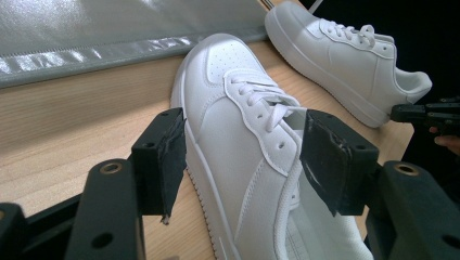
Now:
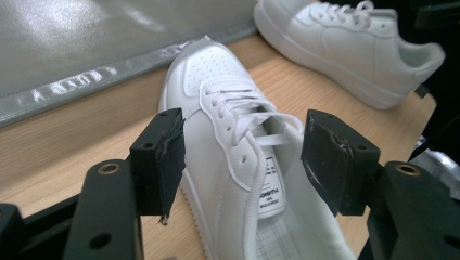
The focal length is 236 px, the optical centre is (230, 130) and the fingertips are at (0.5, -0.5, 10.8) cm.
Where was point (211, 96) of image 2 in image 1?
[237, 85]
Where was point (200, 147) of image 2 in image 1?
[225, 133]
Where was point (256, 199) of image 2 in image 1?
[293, 186]
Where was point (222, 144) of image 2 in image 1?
[253, 130]
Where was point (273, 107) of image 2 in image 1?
[297, 103]
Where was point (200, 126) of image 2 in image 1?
[225, 112]
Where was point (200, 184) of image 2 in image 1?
[220, 172]
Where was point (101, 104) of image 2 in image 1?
[111, 81]
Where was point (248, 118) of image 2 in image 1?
[282, 108]
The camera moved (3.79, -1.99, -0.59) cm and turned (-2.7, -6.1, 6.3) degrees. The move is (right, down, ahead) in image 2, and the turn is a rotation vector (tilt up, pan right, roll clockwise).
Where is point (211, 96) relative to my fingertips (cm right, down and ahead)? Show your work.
Match in image 1: (237, 85)
Lens distortion: small
With the camera's turn undone = (237, 85) rotated by (2.7, 6.1, -6.3) degrees = (257, 71)
Shift in x = 257 − 211 = 46 px
Pixels from centre = 257 − 230 = 27 px
Depth = (focal length × move right − pixels from centre × move ahead) ÷ shift = (236 × 3.79 − 27 × (-0.59)) ÷ 46 = (894.44 − (-15.93)) ÷ 46 = 910.37 ÷ 46 = 19.8 cm
Right of the camera = (x − centre x) × depth ÷ focal length = (211 − 230) × 19.8 ÷ 236 = -1.6 cm
Down from the camera = (y − centre y) × depth ÷ focal length = (96 − 130) × 19.8 ÷ 236 = -2.9 cm
Offset = (right, down, depth) − fingertips = (-1.6, -2.9, 19.8) − (0.5, -0.5, 10.8) = (-2.1, -2.4, 9.0) cm
Between the fingers? no
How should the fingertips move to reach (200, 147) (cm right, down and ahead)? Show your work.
Match in image 1: (225, 133)
Lens distortion: small
With the camera's turn undone = (225, 133) rotated by (2.7, 6.1, -6.3) degrees = (250, 121)
Shift in x = 250 − 200 = 50 px
Pixels from centre = 250 − 230 = 20 px
Depth = (focal length × move right − pixels from centre × move ahead) ÷ shift = (236 × 3.79 − 20 × (-0.59)) ÷ 50 = (894.44 − (-11.8)) ÷ 50 = 906.24 ÷ 50 = 18.1 cm
Right of the camera = (x − centre x) × depth ÷ focal length = (200 − 230) × 18.1 ÷ 236 = -2.3 cm
Down from the camera = (y − centre y) × depth ÷ focal length = (147 − 130) × 18.1 ÷ 236 = 1.3 cm
Offset = (right, down, depth) − fingertips = (-2.3, 1.3, 18.1) − (0.5, -0.5, 10.8) = (-2.8, 1.8, 7.3) cm
Between the fingers? no
